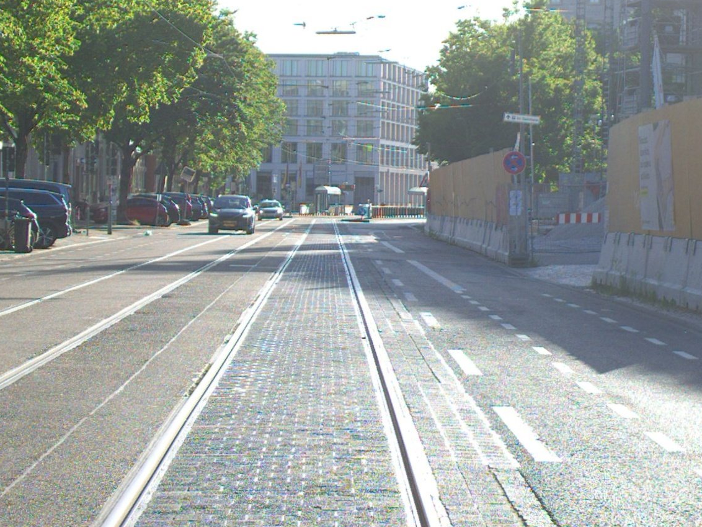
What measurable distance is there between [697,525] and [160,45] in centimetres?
5751

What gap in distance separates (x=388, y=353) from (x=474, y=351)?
44.5 inches

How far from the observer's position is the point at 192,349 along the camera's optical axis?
20.5 meters

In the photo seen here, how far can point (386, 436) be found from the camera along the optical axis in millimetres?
13435

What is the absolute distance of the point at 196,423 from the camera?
14.0m

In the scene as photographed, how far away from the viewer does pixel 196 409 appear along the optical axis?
48.8 feet

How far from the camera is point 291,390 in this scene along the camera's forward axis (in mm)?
16439

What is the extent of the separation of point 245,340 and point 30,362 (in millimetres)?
3800

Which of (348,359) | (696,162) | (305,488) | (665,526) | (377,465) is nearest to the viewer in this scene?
(665,526)

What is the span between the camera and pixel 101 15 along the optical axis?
64.3 m

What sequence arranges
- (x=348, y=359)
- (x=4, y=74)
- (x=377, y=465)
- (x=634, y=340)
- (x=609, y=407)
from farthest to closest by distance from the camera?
(x=4, y=74) → (x=634, y=340) → (x=348, y=359) → (x=609, y=407) → (x=377, y=465)

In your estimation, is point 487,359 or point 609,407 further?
point 487,359

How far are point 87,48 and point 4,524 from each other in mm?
47616

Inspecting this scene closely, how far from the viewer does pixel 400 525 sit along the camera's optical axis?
985cm

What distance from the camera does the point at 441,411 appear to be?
15.0 meters

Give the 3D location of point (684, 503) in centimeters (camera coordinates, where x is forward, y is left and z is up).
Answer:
(1081, -170, -122)

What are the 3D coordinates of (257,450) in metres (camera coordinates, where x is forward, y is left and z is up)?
(12.49, 0.55, -1.09)

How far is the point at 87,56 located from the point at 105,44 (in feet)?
5.93

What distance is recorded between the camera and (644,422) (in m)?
14.9

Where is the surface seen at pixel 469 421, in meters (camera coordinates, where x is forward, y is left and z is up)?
(14.45, -0.81, -1.07)

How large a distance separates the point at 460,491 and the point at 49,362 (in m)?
8.36

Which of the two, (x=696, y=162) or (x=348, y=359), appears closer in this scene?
(x=348, y=359)

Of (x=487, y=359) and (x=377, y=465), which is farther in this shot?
(x=487, y=359)
